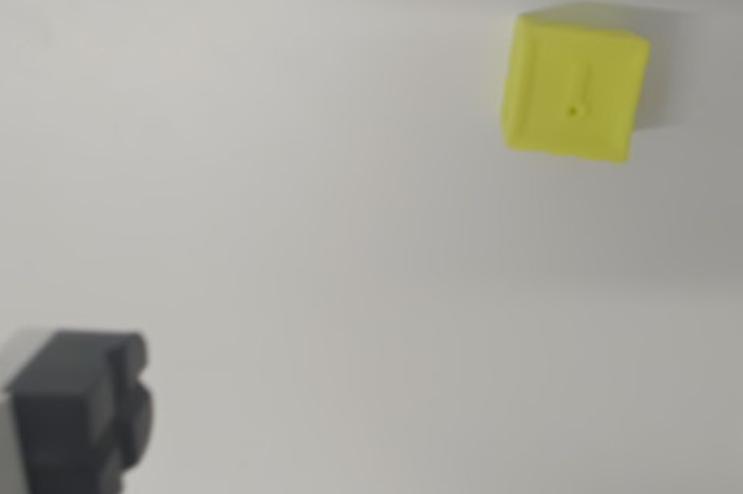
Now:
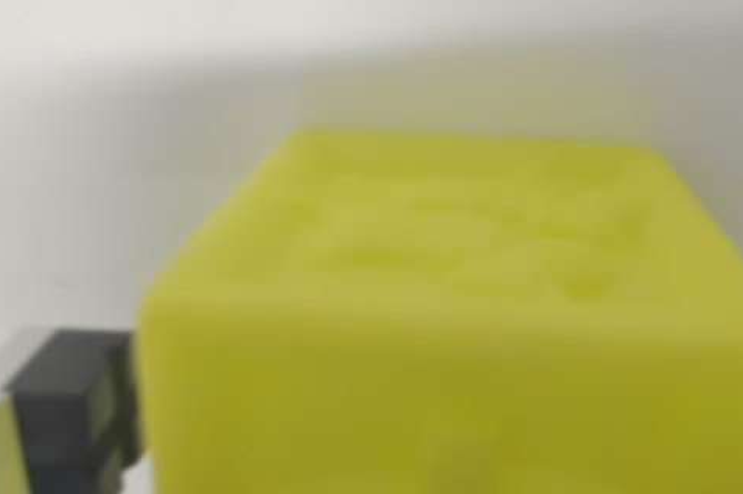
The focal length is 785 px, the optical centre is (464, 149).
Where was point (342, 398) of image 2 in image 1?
[555, 47]
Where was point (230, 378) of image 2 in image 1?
[533, 41]
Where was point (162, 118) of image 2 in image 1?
[476, 2]
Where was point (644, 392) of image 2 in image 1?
[619, 49]
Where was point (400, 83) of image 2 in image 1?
out of view
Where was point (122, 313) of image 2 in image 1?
[451, 66]
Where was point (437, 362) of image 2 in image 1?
[577, 40]
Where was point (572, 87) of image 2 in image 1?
[601, 2]
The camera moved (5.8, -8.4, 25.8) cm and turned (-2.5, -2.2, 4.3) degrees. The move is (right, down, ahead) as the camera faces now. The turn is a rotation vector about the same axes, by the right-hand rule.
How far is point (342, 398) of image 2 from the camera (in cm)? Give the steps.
In image 1: (555, 47)
Lens distortion: small
Without the rotation = (555, 47) rotated by (2.5, 2.2, -4.3) degrees = (577, 4)
Disparity in y = 4 − 398 = -394 px
Pixels from centre = 4 − 149 = -145 px
Depth = (focal length × move down − pixels from centre × move ahead) / disparity = (785 × (-8.4) − (-145) × 25.8) / (-394) = (-6594 − (-3741)) / (-394) = -2853 / (-394) = 7.2 cm
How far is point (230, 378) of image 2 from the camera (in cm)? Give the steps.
In image 1: (533, 41)
Lens distortion: small
Without the rotation = (533, 41) rotated by (2.5, 2.2, -4.3) degrees = (554, -1)
Disparity in y = -1 − 378 = -379 px
Pixels from centre = -1 − 149 = -150 px
Depth = (focal length × move down − pixels from centre × move ahead) / disparity = (785 × (-8.4) − (-150) × 25.8) / (-379) = (-6594 − (-3870)) / (-379) = -2724 / (-379) = 7.2 cm
